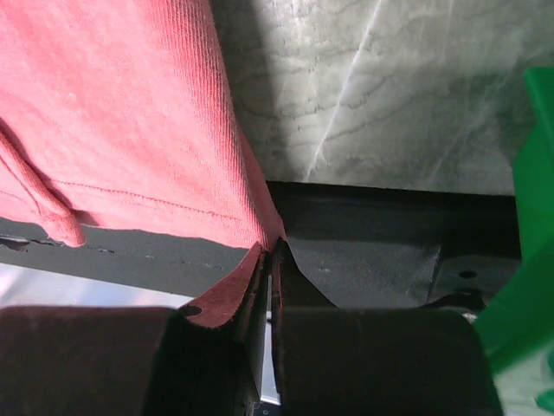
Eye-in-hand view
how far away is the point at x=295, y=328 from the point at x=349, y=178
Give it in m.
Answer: The distance is about 0.091 meters.
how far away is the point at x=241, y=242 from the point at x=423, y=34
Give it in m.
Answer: The distance is about 0.105 meters.
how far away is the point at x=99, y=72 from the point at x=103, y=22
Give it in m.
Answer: The distance is about 0.017 meters.
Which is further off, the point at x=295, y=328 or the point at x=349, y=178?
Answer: Farther: the point at x=349, y=178
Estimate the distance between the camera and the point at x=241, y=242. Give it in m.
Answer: Its depth is about 0.151 meters.
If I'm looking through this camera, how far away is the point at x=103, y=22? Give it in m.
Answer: About 0.087 meters.
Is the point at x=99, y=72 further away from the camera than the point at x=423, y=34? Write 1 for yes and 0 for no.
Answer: 1
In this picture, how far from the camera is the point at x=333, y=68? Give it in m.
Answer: It's 0.088 meters away.
